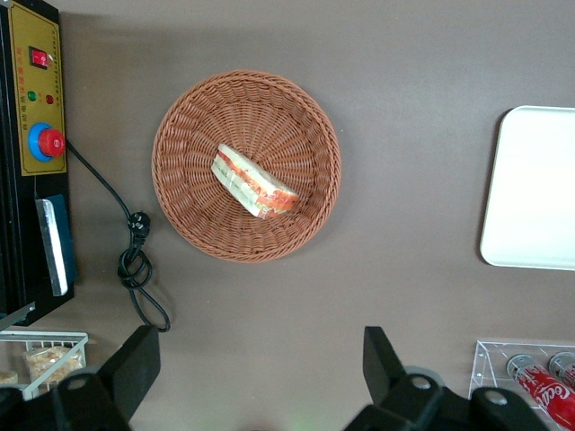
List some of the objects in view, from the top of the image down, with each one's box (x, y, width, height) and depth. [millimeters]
1. brown wicker basket: [152, 70, 189, 192]; 559 mm
2. white tray: [481, 106, 94, 164]; 583 mm
3. wrapped sandwich: [211, 144, 87, 74]; 476 mm
4. white wire basket: [0, 330, 88, 70]; 670 mm
5. white wire basket: [468, 340, 107, 90]; 639 mm
6. packaged bread: [24, 346, 61, 37]; 644 mm
7. red soda can: [507, 355, 68, 76]; 551 mm

